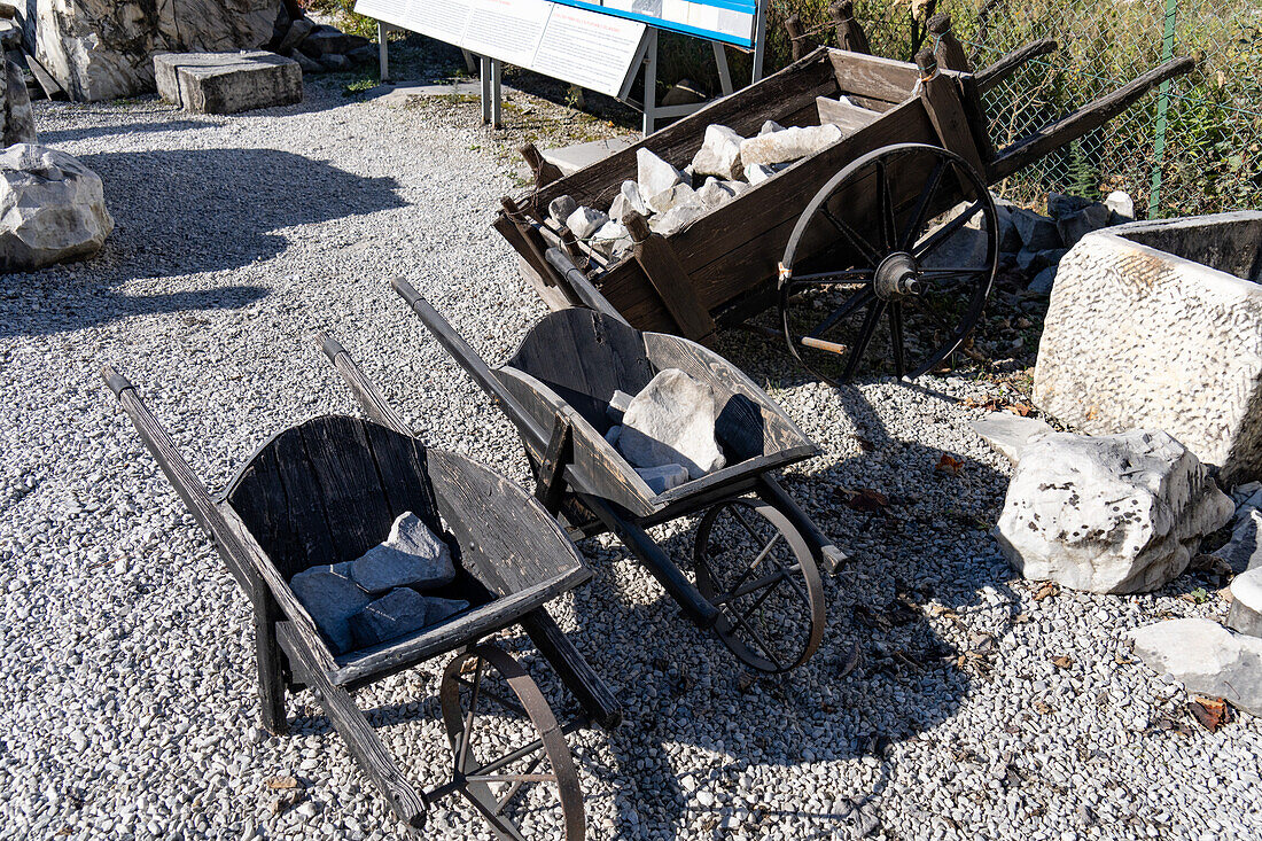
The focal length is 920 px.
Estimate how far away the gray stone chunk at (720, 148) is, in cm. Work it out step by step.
Opposite edges: (717, 124), (717, 177)
Real size ≈ 28.3 cm
Size in the image = 177 − 124 = 53 px
Distance from the camera = focal length × real size / size in the image = 920 × 28.3 / 53 = 491.2 cm
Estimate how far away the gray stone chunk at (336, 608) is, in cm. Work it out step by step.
Opposite edges: (296, 573), (349, 651)
Real size ≈ 27.0 cm
Size in the image = √((349 − 296)² + (651 − 573)²) = 94 px
Distance from the camera = focal length × real size / size in the image = 920 × 27.0 / 94 = 264.3 cm
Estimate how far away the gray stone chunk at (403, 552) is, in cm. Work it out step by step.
Opposite edges: (369, 593), (431, 531)
Real size ≈ 26.4 cm
Size in the image = √((431 − 369)² + (593 − 531)²) = 88 px
Distance from the camera = focal length × real size / size in the image = 920 × 26.4 / 88 = 276.0 cm
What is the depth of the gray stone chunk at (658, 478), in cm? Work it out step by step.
Opposite edges: (640, 477), (688, 472)
Real size ≈ 15.7 cm
Size in the image = √((688 − 640)² + (477 − 472)²) = 48 px
Distance from the camera = focal length × real size / size in the image = 920 × 15.7 / 48 = 300.9 cm
